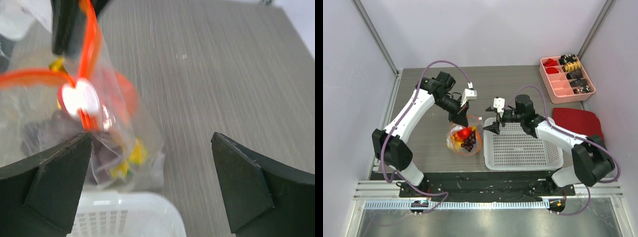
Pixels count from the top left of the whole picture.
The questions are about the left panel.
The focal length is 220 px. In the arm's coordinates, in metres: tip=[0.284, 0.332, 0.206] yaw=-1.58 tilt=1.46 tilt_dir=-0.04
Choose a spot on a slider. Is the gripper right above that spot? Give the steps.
Slider: pixel (79, 99)
Spot straight below the gripper: (122, 196)
Error right in the image ≈ -0.042 m
Error up in the image ≈ -0.010 m, after correcting for the viewing angle (in raw pixels, the point is above the landing spot)
Image right, in the arm's axes = (cos(yaw), sin(yaw)) = (cos(-1.58), sin(-1.58)) = (-0.009, -1.000)
Image up, in the arm's axes = (-sin(yaw), cos(yaw)) = (1.000, -0.009)
Move = error right * image right + error up * image up = -0.042 * (-0.009, -1.000) + (-0.010) * (1.000, -0.009) = (-0.010, 0.042) m
New position = tip + move = (0.284, 0.332) + (-0.010, 0.042) = (0.274, 0.374) m
Length of the move = sqrt((-0.010)^2 + 0.042^2) = 0.043 m
Lined up (within 0.02 m)? 0.043 >= 0.02, so no
